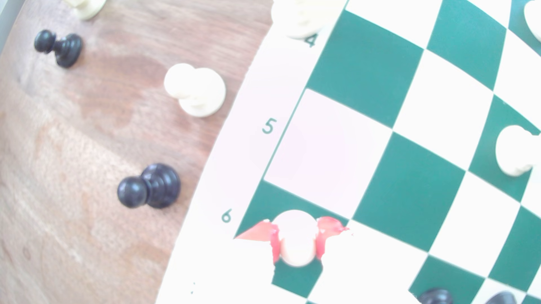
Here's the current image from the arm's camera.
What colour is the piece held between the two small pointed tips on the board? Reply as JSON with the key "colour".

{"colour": "white"}

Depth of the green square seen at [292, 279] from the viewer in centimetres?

12.9 cm

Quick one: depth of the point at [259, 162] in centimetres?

12.9 cm

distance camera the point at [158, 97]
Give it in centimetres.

13.4 cm

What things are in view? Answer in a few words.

Chessboard, black and white chess pieces, wooden surface, reddish gripper tips

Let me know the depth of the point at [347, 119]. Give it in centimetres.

12.6 cm

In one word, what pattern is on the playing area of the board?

Checkered

